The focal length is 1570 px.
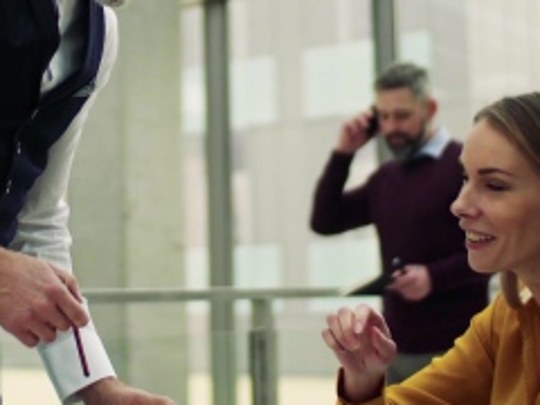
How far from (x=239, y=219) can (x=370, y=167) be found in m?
0.93

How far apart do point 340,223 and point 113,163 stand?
9.00ft

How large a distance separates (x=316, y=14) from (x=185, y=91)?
898mm

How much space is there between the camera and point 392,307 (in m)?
4.90

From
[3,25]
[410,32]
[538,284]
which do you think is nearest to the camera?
[3,25]

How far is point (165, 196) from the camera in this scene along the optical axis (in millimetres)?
8067

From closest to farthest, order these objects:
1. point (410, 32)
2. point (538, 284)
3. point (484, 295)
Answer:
1. point (538, 284)
2. point (484, 295)
3. point (410, 32)

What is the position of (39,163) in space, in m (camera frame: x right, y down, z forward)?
(-0.27, -0.05, 1.82)

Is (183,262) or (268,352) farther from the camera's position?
(183,262)

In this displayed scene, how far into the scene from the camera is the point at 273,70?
7.93 metres

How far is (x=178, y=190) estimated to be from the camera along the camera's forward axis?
8117mm

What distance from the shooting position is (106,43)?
1.89 meters

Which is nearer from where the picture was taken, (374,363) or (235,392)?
(374,363)

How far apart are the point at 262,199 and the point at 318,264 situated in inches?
18.1

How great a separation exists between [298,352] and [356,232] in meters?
2.32

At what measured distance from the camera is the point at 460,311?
4875 millimetres

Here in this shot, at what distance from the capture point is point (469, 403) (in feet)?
6.65

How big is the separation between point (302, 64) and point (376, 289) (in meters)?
3.09

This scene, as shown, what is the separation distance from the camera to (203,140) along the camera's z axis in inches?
321

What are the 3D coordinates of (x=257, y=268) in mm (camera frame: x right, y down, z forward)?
(-63, 334, 7967)

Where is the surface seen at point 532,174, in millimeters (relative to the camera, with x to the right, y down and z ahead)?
(324, -35, 1977)

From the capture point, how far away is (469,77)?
279 inches

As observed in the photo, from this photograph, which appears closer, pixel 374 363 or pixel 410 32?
pixel 374 363
